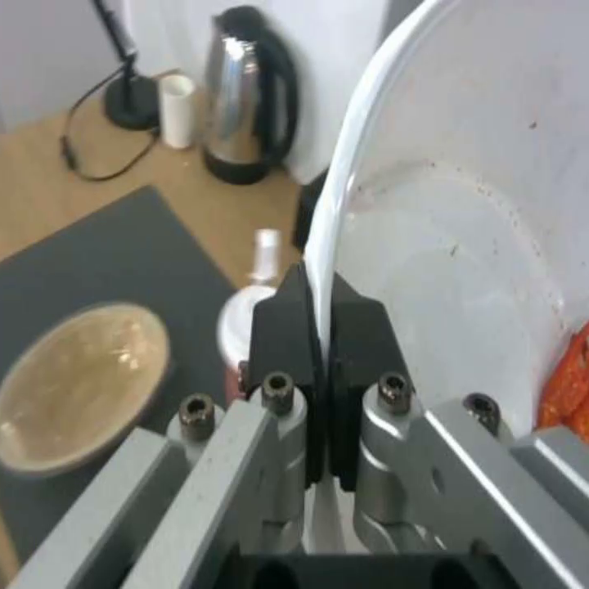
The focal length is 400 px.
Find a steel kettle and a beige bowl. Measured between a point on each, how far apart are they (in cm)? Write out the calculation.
Steel kettle: at (249, 60), depth ≈ 70.6 cm
Beige bowl: at (84, 381), depth ≈ 53.3 cm
Gap in the image plane ≈ 45.2 cm
Depth gap = 70.6 − 53.3 = 17.3 cm
Distance = √(gap in the image plane² + depth gap²) = √(45.2² + 17.3²) = 48.4 cm
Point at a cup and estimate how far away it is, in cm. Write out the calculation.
Position in the image: (177, 88)
Edges: (159, 112), (195, 112)
Apparent size = 195 − 159 = 36 px
Physical size ≈ 7.3 cm
Depth = focal length × physical size ÷ apparent size = 400 × 7.3 ÷ 36 = 81.1 cm
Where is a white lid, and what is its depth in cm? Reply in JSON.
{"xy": [235, 321], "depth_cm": 41.8}
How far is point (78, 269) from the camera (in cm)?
65.9
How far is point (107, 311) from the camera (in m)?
0.544
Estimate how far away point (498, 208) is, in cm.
20.3
